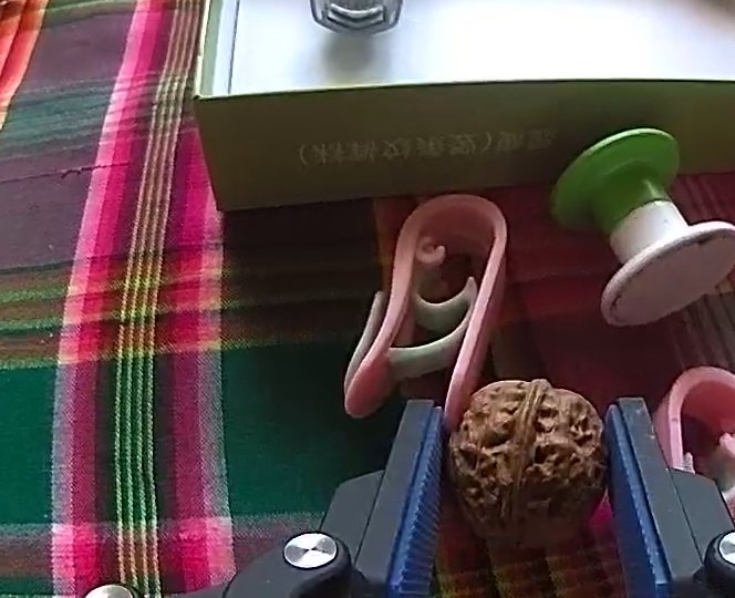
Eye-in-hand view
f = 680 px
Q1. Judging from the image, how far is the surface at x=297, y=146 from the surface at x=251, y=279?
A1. 3.1 cm

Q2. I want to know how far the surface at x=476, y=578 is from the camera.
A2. 11.7 cm

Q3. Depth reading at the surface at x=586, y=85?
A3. 13.5 cm

